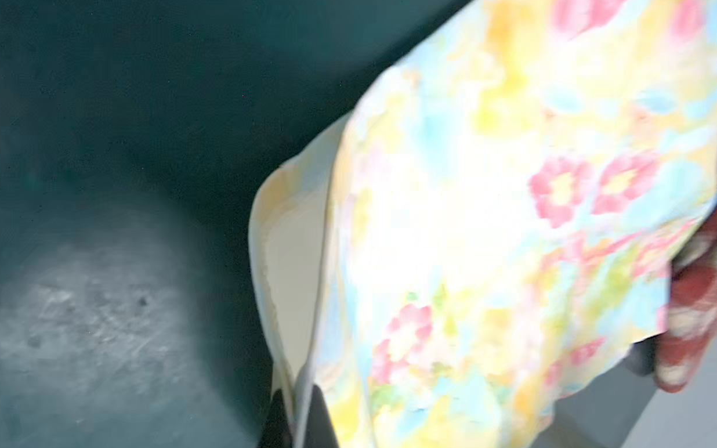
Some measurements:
Pixel [383, 278] lies at roughly 18cm from the camera.
Comparing pixel [452, 223] with pixel [364, 210], the object at greater depth is pixel [452, 223].
The camera sees pixel [39, 236] at a depth of 9cm.
Taking depth into account, pixel [452, 223] and pixel [524, 316] are 11cm apart.
The camera's distance to pixel [285, 32] comes out to 12cm.
